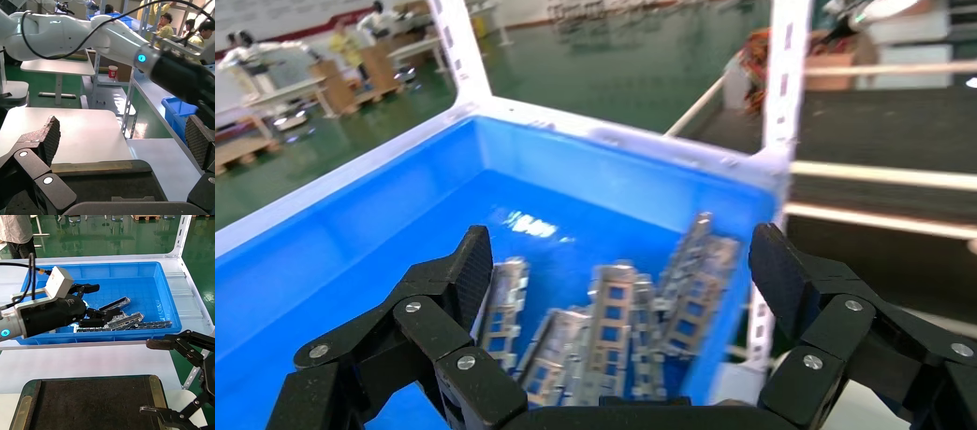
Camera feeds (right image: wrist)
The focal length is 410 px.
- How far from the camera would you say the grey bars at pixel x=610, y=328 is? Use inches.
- Close to 12.7 in.
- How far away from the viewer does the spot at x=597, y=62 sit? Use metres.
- The depth is 4.749 m.
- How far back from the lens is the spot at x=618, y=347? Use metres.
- Close to 0.307 m.
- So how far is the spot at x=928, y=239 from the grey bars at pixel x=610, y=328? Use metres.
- It comes to 1.335 m.
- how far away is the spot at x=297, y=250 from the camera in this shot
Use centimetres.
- Approximately 33.9 cm.
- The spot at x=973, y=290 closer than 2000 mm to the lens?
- Yep
